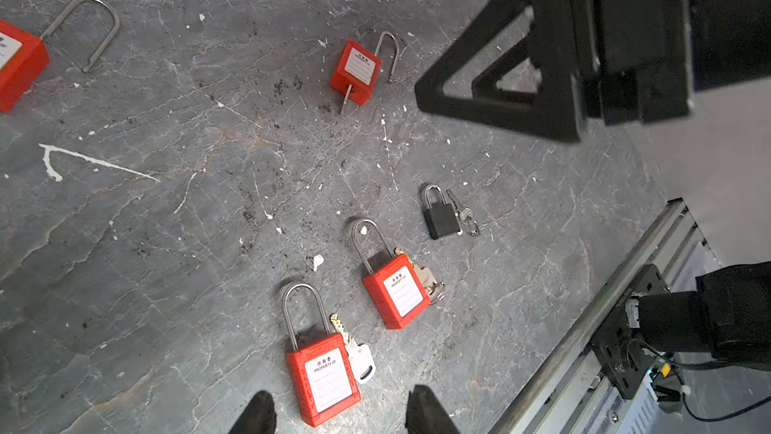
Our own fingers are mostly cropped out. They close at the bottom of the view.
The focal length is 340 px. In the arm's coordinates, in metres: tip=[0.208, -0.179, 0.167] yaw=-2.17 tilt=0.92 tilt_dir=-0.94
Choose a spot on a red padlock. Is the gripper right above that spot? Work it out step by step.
Red padlock: pixel (395, 290)
Spot straight below the gripper: (242, 384)
Error right in the image ≈ 0.111 m
Error up in the image ≈ 0.063 m
Image right, in the arm's axes = (cos(yaw), sin(yaw)) = (cos(-2.17), sin(-2.17)) = (-0.564, -0.826)
Image up, in the arm's axes = (-sin(yaw), cos(yaw)) = (0.826, -0.564)
Move = error right × image right + error up × image up = 0.111 × (-0.564, -0.826) + 0.063 × (0.826, -0.564) = (-0.011, -0.127) m
Goal = tip + move = (0.208, -0.179) + (-0.011, -0.127) = (0.197, -0.306) m
Distance to move = √((-0.011)² + (-0.127)²) = 0.127 m
Lined up (within 0.02 m)? 0.127 ≥ 0.02, so no
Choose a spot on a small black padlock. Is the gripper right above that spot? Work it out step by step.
Small black padlock: pixel (440, 215)
Spot straight below the gripper: (242, 384)
Error right in the image ≈ 0.172 m
Error up in the image ≈ 0.136 m
Image right, in the arm's axes = (cos(yaw), sin(yaw)) = (cos(-2.17), sin(-2.17)) = (-0.564, -0.826)
Image up, in the arm's axes = (-sin(yaw), cos(yaw)) = (0.826, -0.564)
Move = error right × image right + error up × image up = 0.172 × (-0.564, -0.826) + 0.136 × (0.826, -0.564) = (0.015, -0.219) m
Goal = tip + move = (0.208, -0.179) + (0.015, -0.219) = (0.223, -0.398) m
Distance to move = √(0.015² + (-0.219)²) = 0.220 m
Lined up (within 0.02 m)? 0.220 ≥ 0.02, so no
